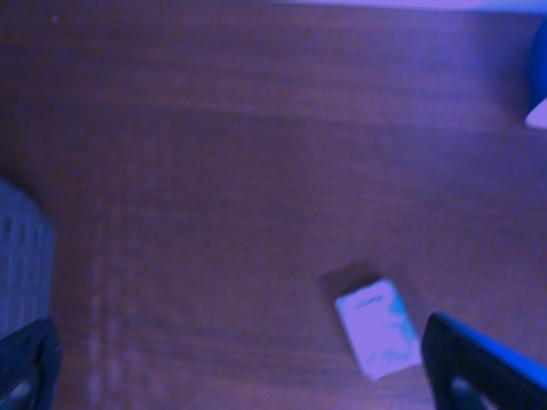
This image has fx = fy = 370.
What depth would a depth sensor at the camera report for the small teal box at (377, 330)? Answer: 340 millimetres
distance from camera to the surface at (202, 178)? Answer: 402 millimetres
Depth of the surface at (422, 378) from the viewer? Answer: 359 millimetres
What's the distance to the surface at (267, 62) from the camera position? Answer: 432 millimetres
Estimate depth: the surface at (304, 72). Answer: 429 millimetres
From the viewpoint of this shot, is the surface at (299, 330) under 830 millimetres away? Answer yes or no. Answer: yes
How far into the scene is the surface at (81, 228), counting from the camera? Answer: 390 millimetres
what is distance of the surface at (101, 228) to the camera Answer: 390 millimetres
